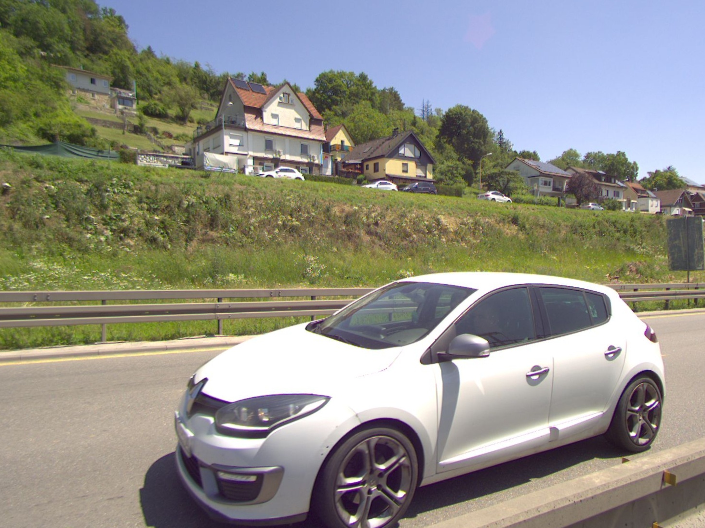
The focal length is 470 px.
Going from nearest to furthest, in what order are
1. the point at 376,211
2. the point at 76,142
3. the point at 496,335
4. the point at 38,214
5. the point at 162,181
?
the point at 496,335 → the point at 38,214 → the point at 162,181 → the point at 376,211 → the point at 76,142

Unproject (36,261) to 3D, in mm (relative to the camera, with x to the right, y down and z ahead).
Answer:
(-10267, -75, 15846)

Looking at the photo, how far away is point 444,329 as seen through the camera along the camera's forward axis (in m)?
3.64

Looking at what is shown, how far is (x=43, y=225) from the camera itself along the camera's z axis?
61.5 feet

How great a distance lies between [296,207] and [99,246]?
1204 centimetres

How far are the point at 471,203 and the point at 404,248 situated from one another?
16.4 meters

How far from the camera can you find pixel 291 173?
38798 millimetres

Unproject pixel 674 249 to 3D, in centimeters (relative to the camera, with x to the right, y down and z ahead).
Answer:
(1283, -57, 1847)

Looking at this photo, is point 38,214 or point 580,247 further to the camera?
point 580,247

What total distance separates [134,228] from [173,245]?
1907 mm

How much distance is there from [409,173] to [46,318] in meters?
61.5

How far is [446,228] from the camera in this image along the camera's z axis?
3570 centimetres

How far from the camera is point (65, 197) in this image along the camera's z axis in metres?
20.2

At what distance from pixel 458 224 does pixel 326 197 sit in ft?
35.5

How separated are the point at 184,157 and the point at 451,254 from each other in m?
36.3

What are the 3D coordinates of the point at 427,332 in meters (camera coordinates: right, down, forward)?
(0.59, 0.52, 3.70)

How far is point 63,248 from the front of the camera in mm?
17700

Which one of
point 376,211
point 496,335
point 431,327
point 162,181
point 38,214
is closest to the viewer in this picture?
point 496,335

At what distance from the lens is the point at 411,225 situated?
109ft

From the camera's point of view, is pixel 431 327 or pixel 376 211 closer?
pixel 431 327

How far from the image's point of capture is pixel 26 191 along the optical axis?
19.6m

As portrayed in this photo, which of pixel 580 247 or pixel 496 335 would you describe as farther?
pixel 580 247

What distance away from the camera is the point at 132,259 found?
17580 mm
